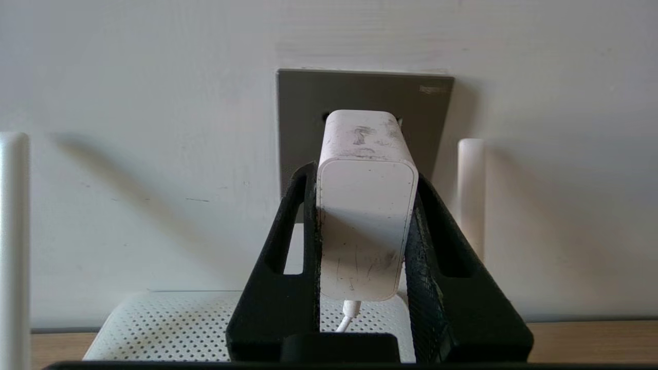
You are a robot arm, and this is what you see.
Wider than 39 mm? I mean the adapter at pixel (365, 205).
no

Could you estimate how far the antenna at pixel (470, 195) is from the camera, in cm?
Around 19.2 cm.

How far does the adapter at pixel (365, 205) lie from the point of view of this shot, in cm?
About 10.1 cm from the camera.

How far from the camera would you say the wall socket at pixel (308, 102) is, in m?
Estimated at 0.166 m.

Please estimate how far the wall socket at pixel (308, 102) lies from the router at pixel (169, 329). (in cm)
It's about 17.6 cm.

